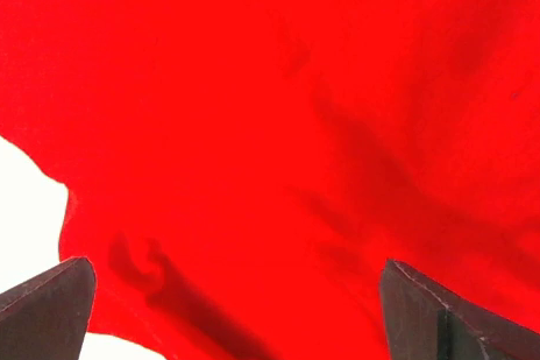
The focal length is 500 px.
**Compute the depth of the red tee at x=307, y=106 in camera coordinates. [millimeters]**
approx. 212 millimetres

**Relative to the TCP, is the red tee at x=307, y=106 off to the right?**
yes

